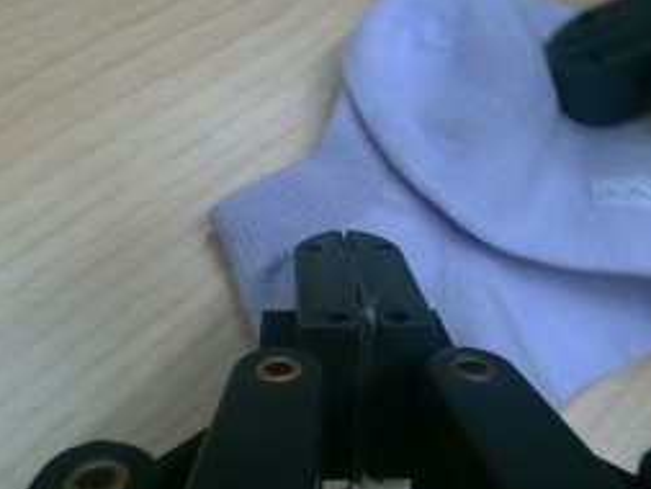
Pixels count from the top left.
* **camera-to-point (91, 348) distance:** 4 in.
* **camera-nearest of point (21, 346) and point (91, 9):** Point (21, 346).
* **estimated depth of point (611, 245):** 4 in.
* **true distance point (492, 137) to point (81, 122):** 4 in.
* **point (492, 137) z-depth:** 5 in.
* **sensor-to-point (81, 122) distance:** 5 in.
